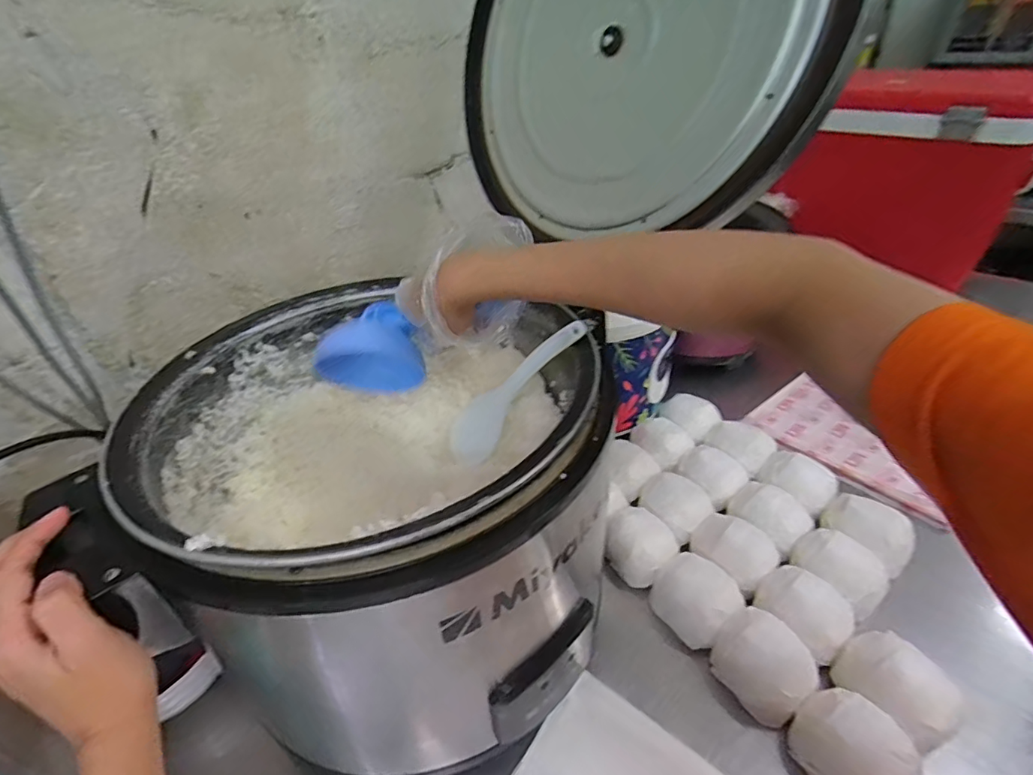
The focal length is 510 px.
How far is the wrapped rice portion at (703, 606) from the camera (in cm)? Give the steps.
Edges: (659, 570), (723, 623)
True size ≈ 8.8 cm
Size in pixels = √((723 − 659)² + (623 − 570)²) = 83 px
Distance from the camera = focal length × true size ÷ size in pixels = 510 × 8.8 ÷ 83 = 54.1 cm
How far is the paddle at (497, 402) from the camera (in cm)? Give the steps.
Edges: (577, 320), (462, 463)
True size ≈ 17.1 cm
Size in pixels = √((577 − 462)² + (463 − 320)²) = 184 px
Distance from the camera = focal length × true size ÷ size in pixels = 510 × 17.1 ÷ 184 = 47.4 cm
